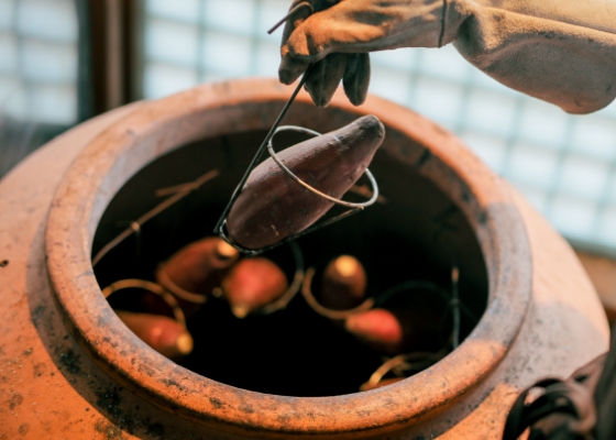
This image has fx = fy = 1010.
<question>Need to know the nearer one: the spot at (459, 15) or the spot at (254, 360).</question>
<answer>The spot at (459, 15).</answer>
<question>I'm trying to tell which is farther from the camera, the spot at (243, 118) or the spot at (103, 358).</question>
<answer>The spot at (243, 118).</answer>
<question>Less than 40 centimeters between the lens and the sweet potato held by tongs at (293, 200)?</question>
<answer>No.</answer>
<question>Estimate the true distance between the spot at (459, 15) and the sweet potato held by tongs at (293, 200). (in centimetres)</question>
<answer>22.3 centimeters.</answer>
